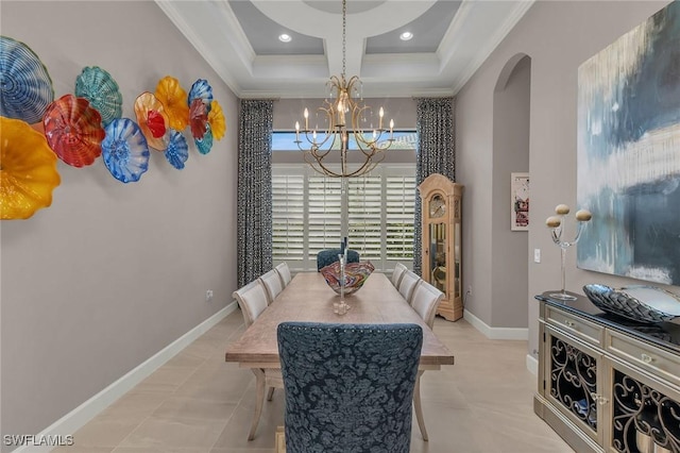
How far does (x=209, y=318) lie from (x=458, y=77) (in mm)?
4686

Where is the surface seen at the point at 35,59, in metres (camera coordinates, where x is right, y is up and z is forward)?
(-1.65, 0.91, 1.84)

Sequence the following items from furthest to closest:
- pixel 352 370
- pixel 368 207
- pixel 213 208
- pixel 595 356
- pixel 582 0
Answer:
1. pixel 368 207
2. pixel 213 208
3. pixel 582 0
4. pixel 595 356
5. pixel 352 370

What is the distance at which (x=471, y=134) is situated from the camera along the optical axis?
4578 mm

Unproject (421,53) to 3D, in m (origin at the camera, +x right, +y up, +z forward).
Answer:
(1.13, 2.39, 4.70)

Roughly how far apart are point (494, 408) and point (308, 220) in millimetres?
3704

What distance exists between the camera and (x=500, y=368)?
316 cm

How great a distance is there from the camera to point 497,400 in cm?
260

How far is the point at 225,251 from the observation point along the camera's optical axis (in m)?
4.87

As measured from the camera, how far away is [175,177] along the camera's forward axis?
3432mm

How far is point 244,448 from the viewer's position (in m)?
2.04

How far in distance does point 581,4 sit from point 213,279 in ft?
14.8

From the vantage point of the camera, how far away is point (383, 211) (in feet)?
17.9

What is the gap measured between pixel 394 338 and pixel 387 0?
3300mm

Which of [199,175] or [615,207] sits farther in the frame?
[199,175]

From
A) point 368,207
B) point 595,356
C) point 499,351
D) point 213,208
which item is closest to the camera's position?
point 595,356

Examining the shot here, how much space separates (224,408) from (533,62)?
152 inches

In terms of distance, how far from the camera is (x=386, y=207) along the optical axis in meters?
5.45

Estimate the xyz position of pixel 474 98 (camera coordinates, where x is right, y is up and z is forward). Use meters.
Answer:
(1.76, 1.68, 4.46)

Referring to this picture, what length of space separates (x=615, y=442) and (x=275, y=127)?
5.16 m

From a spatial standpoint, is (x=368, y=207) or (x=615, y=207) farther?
(x=368, y=207)

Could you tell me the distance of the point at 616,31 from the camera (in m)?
2.11

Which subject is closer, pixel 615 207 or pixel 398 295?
pixel 615 207
